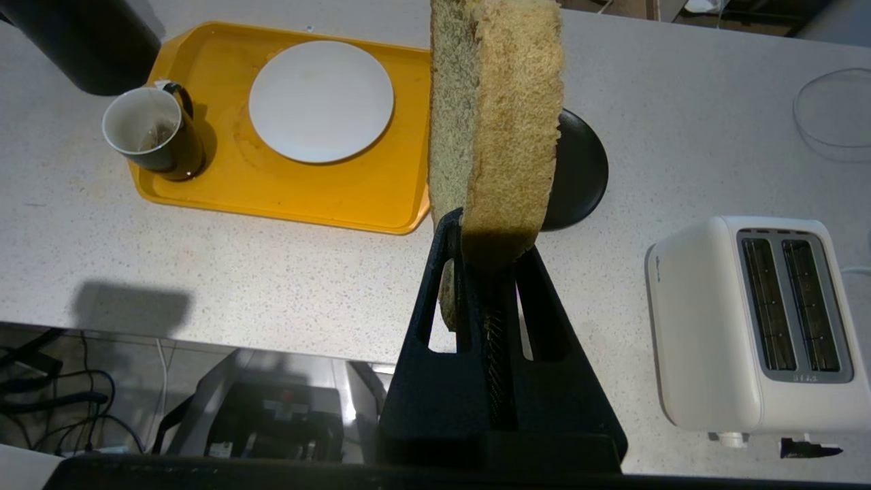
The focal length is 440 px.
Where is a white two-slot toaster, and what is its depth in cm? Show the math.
Position in the image: (748, 320)
Opposite edges: (745, 216), (769, 433)
Size in the image = sqrt((769 - 745)^2 + (433 - 216)^2) = 218 px
Actual size: about 21.1 cm
Distance = focal length * actual size / size in the image = 440 * 21.1 / 218 = 42.6 cm
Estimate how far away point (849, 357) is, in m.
0.410
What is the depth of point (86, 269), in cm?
55.8
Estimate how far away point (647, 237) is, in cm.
61.9
